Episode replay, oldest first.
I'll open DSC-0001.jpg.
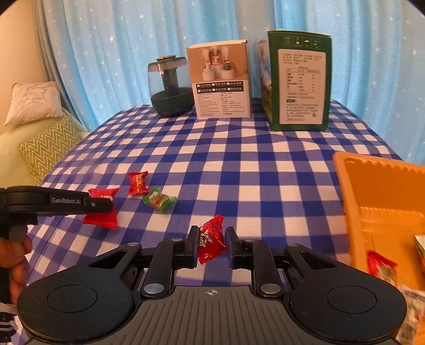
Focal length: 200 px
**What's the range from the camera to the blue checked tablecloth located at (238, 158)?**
319 mm

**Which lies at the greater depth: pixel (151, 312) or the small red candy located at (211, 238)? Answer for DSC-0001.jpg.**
the small red candy located at (211, 238)

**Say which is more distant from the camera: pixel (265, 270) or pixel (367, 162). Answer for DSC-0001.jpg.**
pixel (367, 162)

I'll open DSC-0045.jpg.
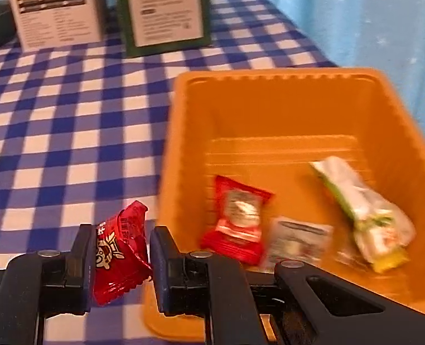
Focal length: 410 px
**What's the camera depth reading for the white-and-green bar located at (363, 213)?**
313 mm

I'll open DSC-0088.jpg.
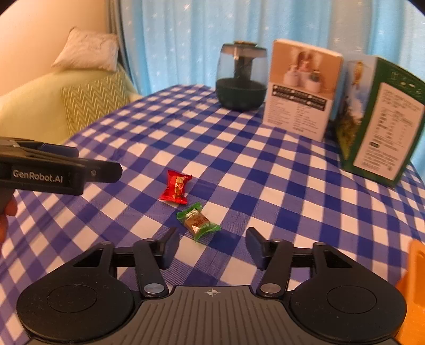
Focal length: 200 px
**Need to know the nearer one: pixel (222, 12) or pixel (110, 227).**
pixel (110, 227)

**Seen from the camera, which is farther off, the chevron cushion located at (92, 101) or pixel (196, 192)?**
the chevron cushion located at (92, 101)

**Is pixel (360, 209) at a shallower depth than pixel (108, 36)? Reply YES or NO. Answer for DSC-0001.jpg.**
YES

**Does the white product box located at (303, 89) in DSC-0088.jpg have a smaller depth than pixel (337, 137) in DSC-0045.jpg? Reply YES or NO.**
YES

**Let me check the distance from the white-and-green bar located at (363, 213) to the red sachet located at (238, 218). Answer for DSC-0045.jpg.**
100 mm

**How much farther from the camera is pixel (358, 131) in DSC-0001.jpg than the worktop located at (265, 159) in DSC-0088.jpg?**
51 mm

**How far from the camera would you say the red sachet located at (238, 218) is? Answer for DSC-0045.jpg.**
312 mm

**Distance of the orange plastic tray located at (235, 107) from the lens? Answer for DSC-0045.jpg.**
411 mm

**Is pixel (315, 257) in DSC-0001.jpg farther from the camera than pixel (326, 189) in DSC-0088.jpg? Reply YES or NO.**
NO

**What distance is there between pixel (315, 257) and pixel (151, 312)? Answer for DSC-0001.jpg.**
68 mm

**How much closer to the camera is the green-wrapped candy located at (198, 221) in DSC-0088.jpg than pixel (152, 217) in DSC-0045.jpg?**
149 mm

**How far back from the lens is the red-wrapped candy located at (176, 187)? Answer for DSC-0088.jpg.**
236 mm

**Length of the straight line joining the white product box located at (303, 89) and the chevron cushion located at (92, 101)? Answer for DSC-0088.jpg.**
1055 mm

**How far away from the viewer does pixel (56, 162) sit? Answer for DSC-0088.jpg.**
93 mm

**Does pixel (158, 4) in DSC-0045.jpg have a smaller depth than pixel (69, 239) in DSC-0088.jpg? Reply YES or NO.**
NO

